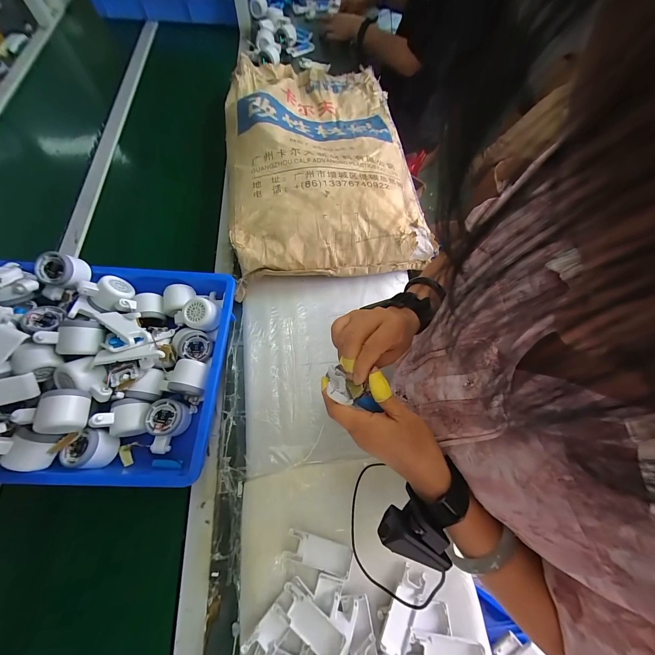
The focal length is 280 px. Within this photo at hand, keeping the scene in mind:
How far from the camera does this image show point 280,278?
23.67 inches

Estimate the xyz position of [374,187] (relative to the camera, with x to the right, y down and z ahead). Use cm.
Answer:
(10.3, -30.6, 60.7)

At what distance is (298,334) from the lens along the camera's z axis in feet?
1.904

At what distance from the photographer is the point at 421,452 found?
0.260 meters

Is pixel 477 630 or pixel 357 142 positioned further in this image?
pixel 357 142

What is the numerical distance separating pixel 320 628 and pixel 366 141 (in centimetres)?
97.1

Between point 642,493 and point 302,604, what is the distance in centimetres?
44.8

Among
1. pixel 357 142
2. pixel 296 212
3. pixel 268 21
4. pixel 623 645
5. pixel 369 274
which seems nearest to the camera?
pixel 623 645

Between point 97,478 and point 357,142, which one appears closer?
point 97,478

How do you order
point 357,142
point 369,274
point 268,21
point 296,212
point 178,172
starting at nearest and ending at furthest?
point 296,212, point 369,274, point 357,142, point 268,21, point 178,172

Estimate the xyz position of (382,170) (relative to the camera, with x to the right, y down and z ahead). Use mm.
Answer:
(129, -370, 654)

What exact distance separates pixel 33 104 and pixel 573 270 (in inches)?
67.67

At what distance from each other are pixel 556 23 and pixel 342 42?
939mm

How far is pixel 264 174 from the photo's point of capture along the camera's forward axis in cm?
59.9

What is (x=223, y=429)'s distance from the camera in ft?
1.660

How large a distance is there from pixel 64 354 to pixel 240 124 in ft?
2.027

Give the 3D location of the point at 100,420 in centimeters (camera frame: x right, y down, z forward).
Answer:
(-35.3, 14.4, 43.2)

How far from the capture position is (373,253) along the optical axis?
604 millimetres

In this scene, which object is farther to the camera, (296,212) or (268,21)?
(268,21)

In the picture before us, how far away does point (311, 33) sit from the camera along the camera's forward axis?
1142 millimetres

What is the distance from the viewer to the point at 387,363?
0.324 meters

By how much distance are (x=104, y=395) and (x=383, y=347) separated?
46.1 centimetres

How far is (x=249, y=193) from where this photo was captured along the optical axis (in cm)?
59.3
